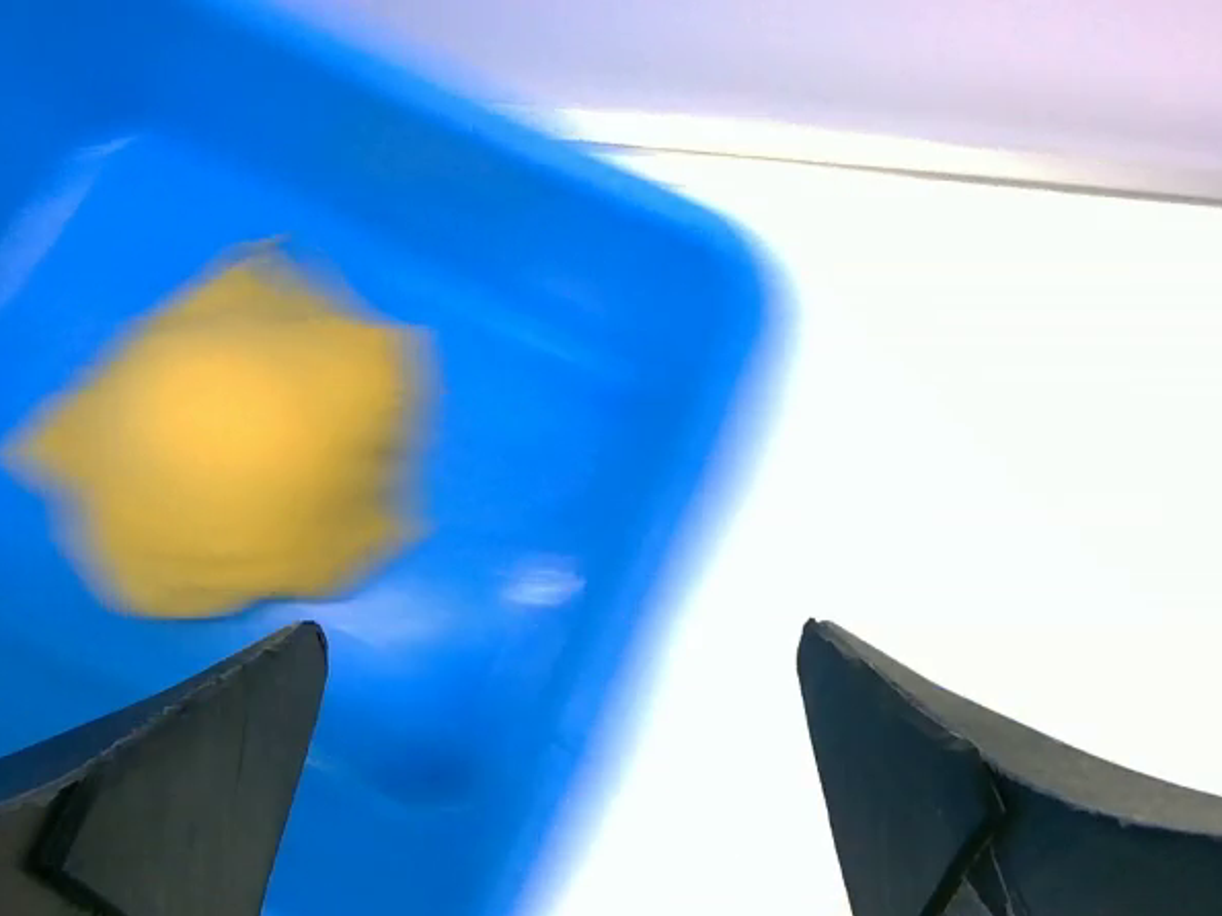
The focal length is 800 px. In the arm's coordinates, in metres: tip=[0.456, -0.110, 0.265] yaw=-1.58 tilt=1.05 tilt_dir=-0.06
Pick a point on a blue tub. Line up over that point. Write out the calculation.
Blue tub: at (140, 138)
Going straight down, the gripper lands at: (546, 655)
Offset right in the picture ≈ -0.218 m
Offset up in the picture ≈ 0.262 m
Picture right, in the arm's axes = (cos(yaw), sin(yaw)) = (cos(-1.58), sin(-1.58)) = (-0.009, -1.000)
Picture up, in the arm's axes = (-sin(yaw), cos(yaw)) = (1.000, -0.009)
Move = offset right × picture right + offset up × picture up = -0.218 × (-0.009, -1.000) + 0.262 × (1.000, -0.009) = (0.264, 0.216) m
Goal = tip + move = (0.456, -0.110) + (0.264, 0.216) = (0.720, 0.106) m
Length of the move = √(0.264² + 0.216²) = 0.341 m
Already lined up (within 0.02 m)? 0.341 ≥ 0.02, so no
